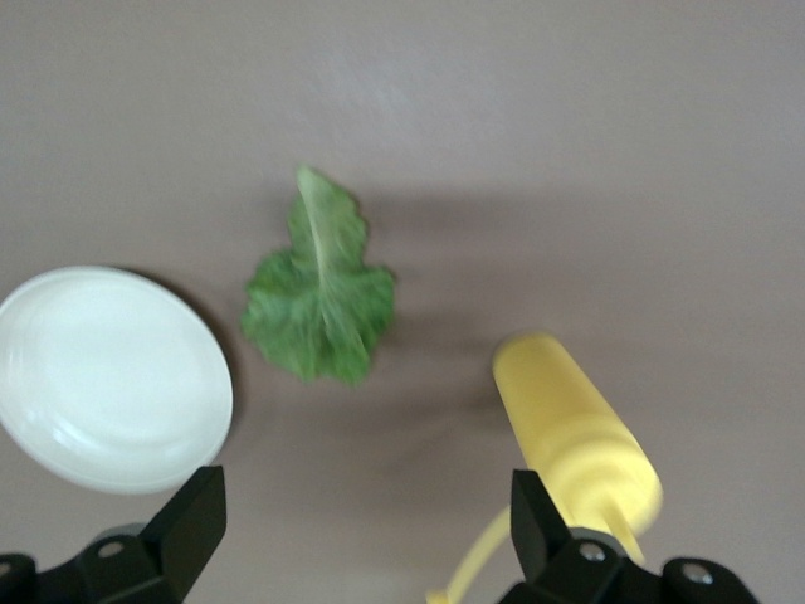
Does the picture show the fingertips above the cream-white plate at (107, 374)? no
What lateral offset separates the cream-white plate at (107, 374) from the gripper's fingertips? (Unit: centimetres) left 24.2
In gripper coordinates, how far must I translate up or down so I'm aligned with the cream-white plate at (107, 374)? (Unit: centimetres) down 3.0
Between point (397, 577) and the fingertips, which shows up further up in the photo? the fingertips
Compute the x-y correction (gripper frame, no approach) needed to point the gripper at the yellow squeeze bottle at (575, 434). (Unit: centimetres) right 10.6, down 2.5
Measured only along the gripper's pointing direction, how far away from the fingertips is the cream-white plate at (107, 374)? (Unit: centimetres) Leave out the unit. 25.1
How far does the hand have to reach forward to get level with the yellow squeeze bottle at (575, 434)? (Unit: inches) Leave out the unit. 4.0
